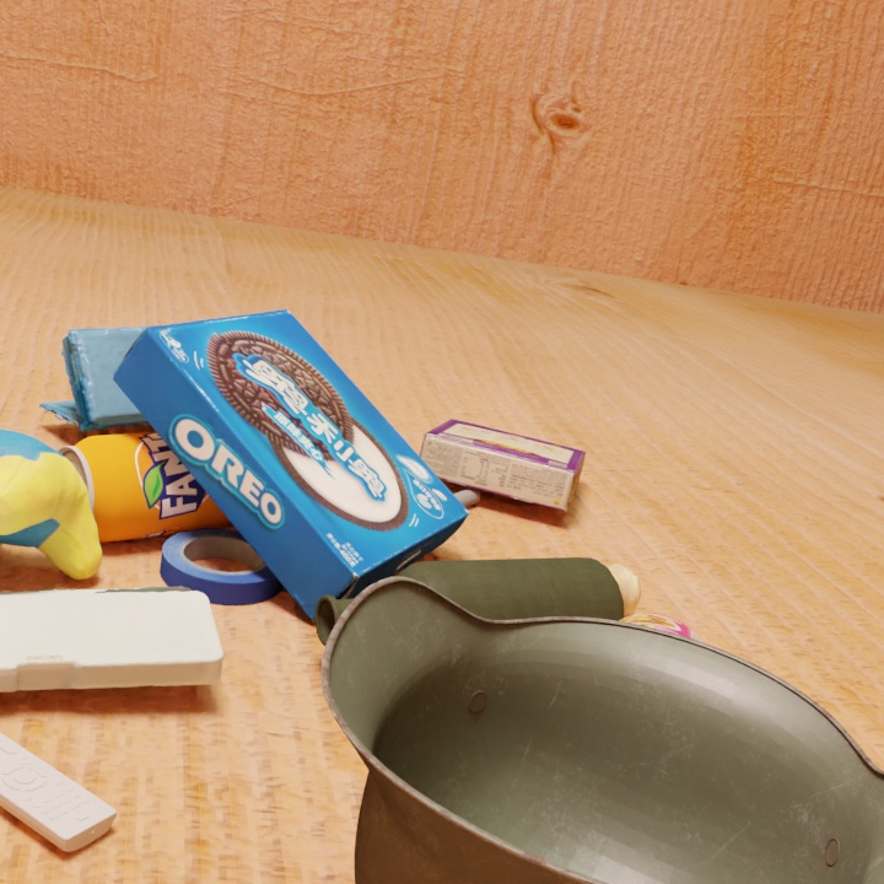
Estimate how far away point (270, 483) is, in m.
0.828
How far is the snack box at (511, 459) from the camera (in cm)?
109.0
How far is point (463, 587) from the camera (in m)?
0.701
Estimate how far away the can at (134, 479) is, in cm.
85.7
